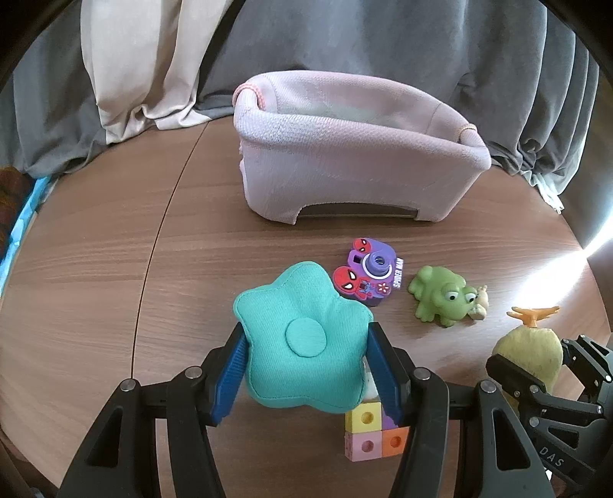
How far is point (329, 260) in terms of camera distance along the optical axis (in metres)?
0.192

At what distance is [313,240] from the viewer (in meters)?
0.202

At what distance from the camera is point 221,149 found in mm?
278

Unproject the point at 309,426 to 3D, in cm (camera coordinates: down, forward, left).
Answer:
(10.5, 12.2, -0.2)

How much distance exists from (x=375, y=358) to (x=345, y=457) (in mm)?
85

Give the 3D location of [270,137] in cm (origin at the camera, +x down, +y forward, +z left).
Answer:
(-7.1, 12.1, 2.1)

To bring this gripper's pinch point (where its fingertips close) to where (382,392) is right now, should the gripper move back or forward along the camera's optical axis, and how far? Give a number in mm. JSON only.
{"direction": "back", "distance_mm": 50}

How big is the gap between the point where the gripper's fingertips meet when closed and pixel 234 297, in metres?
0.066

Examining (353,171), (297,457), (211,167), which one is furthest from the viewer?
(211,167)

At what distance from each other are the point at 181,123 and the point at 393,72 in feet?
1.344

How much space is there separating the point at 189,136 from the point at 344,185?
0.296 m

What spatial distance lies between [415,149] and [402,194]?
0.054m

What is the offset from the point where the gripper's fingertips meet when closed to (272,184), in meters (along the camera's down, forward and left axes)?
(-0.089, 0.030, 0.024)

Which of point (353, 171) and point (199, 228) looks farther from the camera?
point (199, 228)

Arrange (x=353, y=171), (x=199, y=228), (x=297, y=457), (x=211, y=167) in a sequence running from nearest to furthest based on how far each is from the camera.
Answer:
(x=297, y=457)
(x=353, y=171)
(x=199, y=228)
(x=211, y=167)

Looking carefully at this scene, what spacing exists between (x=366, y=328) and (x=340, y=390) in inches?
1.33

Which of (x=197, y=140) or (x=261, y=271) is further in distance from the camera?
(x=197, y=140)

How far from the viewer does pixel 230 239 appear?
0.642 feet

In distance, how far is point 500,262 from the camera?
0.210m

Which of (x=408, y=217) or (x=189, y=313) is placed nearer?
(x=189, y=313)

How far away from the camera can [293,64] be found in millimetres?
291

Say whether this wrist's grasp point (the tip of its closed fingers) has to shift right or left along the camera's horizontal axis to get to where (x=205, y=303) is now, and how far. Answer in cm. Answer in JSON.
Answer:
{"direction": "left", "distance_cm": 7.5}

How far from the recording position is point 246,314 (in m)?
0.111

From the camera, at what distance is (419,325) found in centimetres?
16.4

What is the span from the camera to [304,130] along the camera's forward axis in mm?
119

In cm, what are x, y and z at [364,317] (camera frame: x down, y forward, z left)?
(2.9, 11.4, -2.9)

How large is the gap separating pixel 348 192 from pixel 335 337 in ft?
0.376
